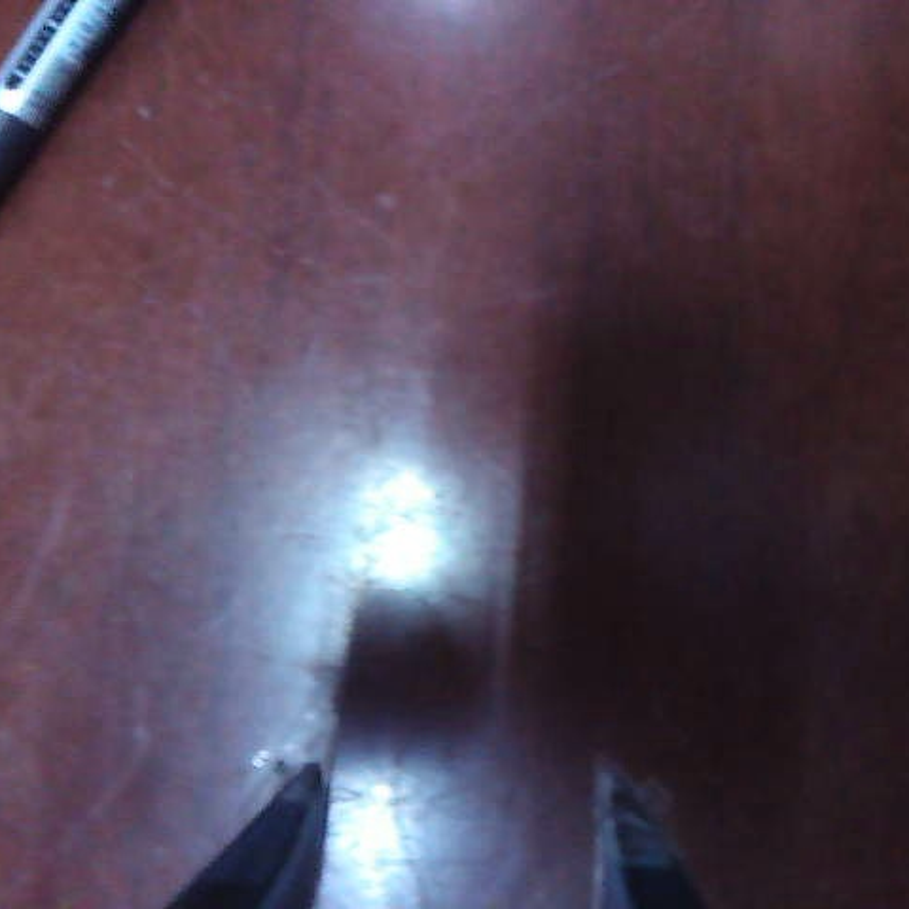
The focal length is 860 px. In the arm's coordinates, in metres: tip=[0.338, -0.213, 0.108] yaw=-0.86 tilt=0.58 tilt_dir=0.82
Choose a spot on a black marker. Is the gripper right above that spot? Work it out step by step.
Black marker: pixel (69, 33)
Going straight down, the gripper lands at: (512, 691)
Gap right in the image: about -0.078 m
Gap up in the image: about 0.113 m
Image right, in the arm's axes = (cos(yaw), sin(yaw)) = (cos(-0.86), sin(-0.86)) = (0.652, -0.758)
Image up, in the arm's axes = (-sin(yaw), cos(yaw)) = (0.758, 0.652)
Move = gap right * image right + gap up * image up = -0.078 * (0.652, -0.758) + 0.113 * (0.758, 0.652) = (0.035, 0.133) m
New position = tip + move = (0.338, -0.213) + (0.035, 0.133) = (0.373, -0.080) m
Distance to move = sqrt(0.035^2 + 0.133^2) = 0.138 m
Lined up (within 0.02 m)? 0.138 >= 0.02, so no
